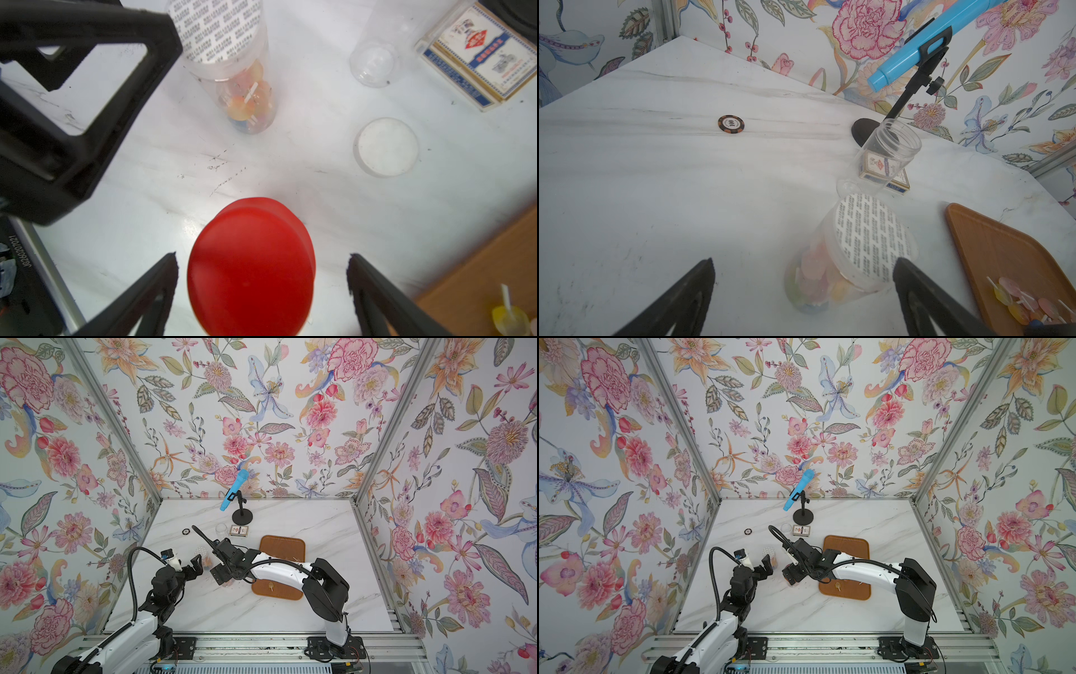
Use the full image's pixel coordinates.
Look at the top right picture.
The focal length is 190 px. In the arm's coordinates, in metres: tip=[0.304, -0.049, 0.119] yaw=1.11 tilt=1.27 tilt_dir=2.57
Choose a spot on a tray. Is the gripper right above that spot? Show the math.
Tray: pixel (992, 247)
Where the gripper would land: (763, 311)
Offset right in the image ≈ 0.375 m
Offset up in the image ≈ 0.101 m
Image right, in the arm's axes = (cos(yaw), sin(yaw)) = (cos(1.11), sin(1.11)) = (0.445, 0.896)
Image up, in the arm's axes = (-sin(yaw), cos(yaw)) = (-0.896, 0.445)
Move = offset right × image right + offset up × image up = 0.375 × (0.445, 0.896) + 0.101 × (-0.896, 0.445) = (0.076, 0.381) m
Target = tip + move = (0.304, -0.049) + (0.076, 0.381) = (0.380, 0.332) m
Distance to move = √(0.076² + 0.381²) = 0.389 m
Lined up (within 0.02 m)? 0.389 ≥ 0.02, so no
